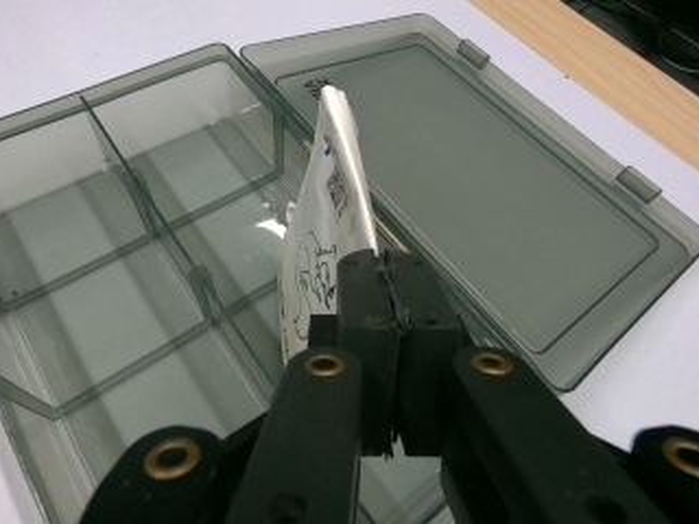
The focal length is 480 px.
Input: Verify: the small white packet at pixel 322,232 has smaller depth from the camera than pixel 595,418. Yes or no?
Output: Yes
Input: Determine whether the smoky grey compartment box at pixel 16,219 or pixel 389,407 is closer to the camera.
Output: Pixel 389,407
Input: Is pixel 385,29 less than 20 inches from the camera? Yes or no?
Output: Yes
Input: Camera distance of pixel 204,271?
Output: 15 centimeters
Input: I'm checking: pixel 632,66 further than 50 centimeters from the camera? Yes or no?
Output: No
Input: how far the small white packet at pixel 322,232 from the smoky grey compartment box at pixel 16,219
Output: 15 centimeters
